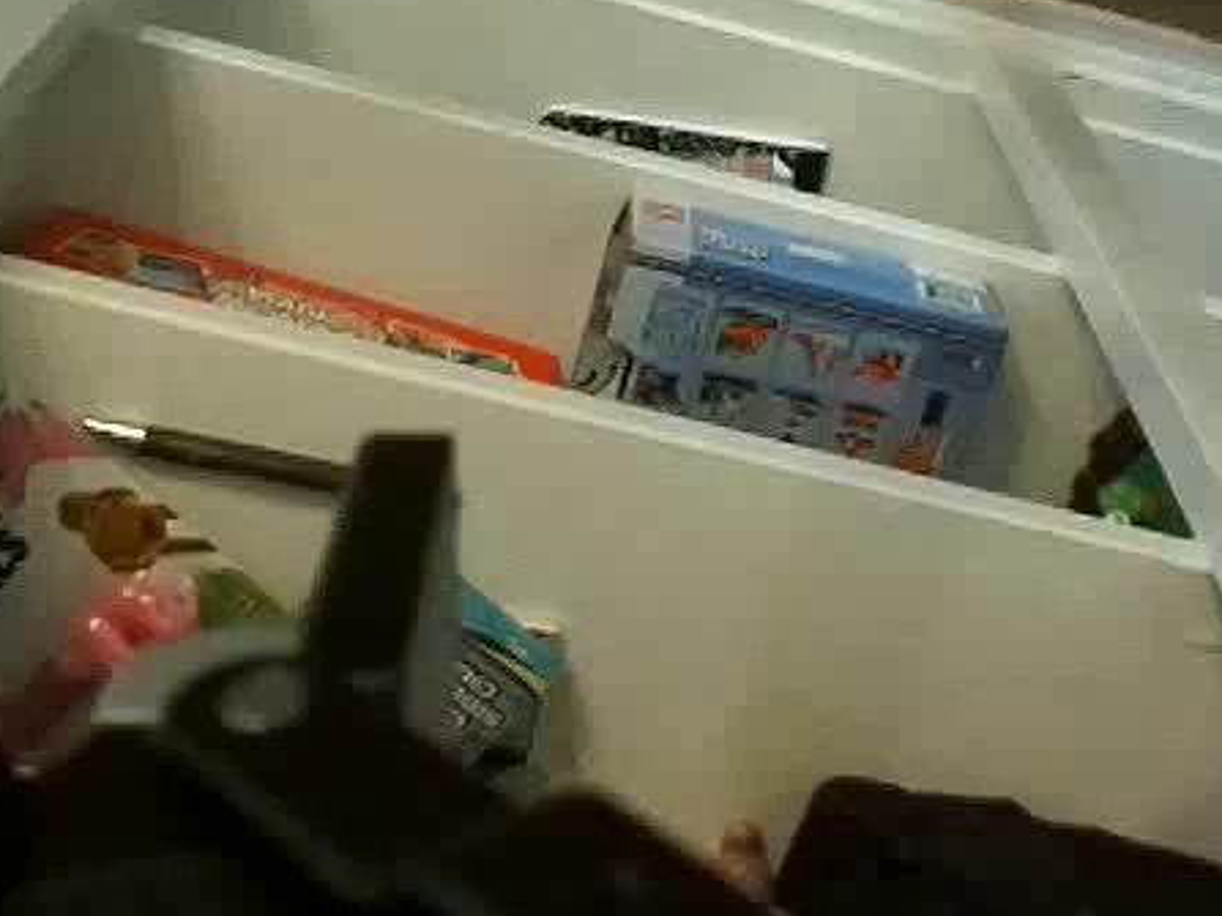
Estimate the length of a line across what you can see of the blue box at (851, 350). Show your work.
True span ≈ 19.8 cm
Opposite edges: (598, 286), (993, 387)
Span in pixels = √((993 - 598)² + (387 - 286)²) = 408 px
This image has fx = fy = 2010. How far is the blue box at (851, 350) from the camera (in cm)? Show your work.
Depth = focal length × true span / span in pixels = 2010 × 19.8 / 408 = 97.5 cm
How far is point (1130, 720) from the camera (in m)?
0.787
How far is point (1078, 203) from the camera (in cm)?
104.8
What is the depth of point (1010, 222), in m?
1.307
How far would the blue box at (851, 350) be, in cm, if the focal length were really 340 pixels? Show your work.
Depth = focal length × true span / span in pixels = 340 × 19.8 / 408 = 16.5 cm
